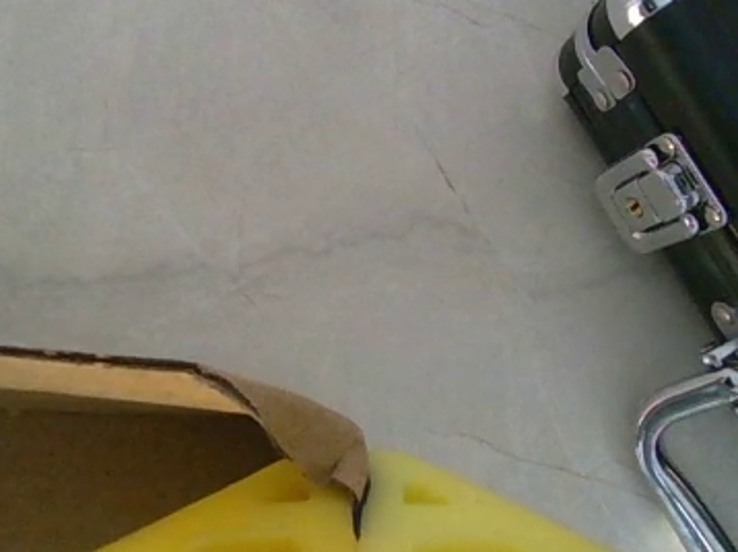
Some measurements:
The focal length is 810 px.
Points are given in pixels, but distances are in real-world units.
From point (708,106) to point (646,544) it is 12 cm.
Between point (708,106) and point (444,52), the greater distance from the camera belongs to point (444,52).
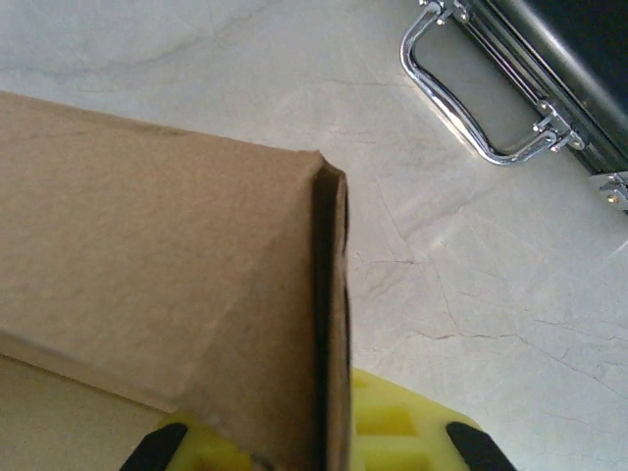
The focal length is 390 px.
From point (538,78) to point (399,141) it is 8 cm.
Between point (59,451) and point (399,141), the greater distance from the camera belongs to point (399,141).
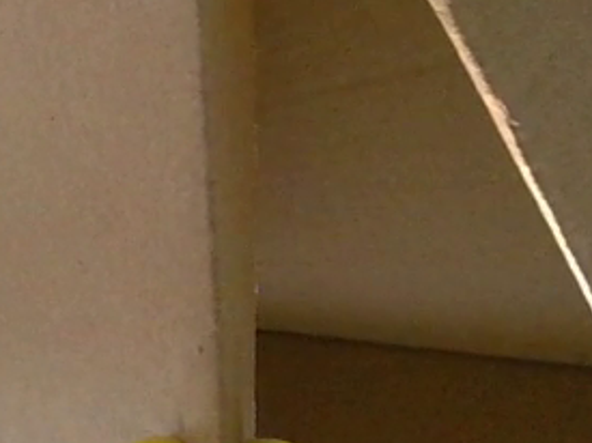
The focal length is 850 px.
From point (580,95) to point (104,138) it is 6 cm.
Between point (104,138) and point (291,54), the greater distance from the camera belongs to point (291,54).
